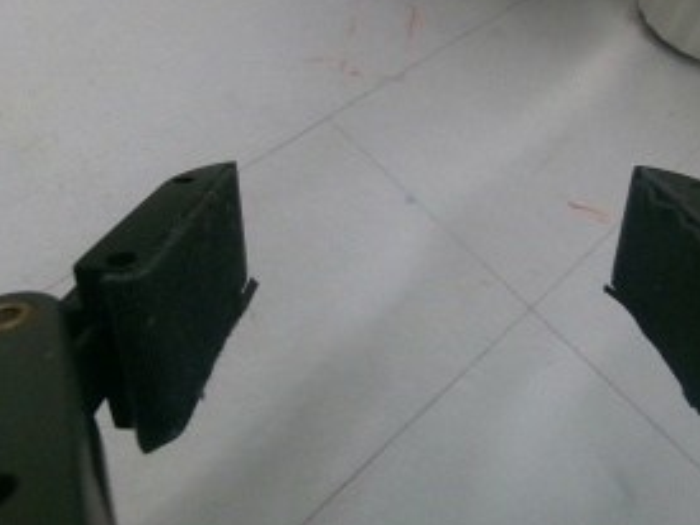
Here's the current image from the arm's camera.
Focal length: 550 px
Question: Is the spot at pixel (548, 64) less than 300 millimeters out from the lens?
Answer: Yes

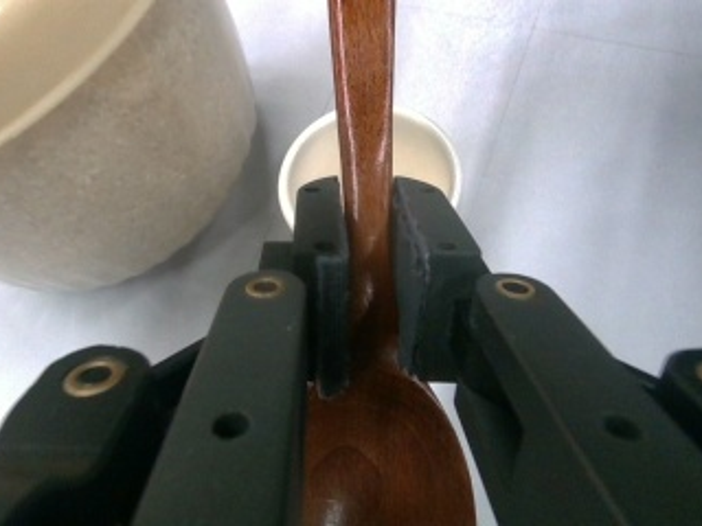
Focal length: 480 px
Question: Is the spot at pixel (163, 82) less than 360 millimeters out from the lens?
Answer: Yes

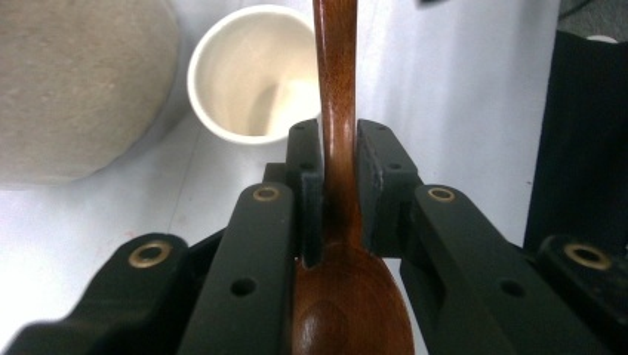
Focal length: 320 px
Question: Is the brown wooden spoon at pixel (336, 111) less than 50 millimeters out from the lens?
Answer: No

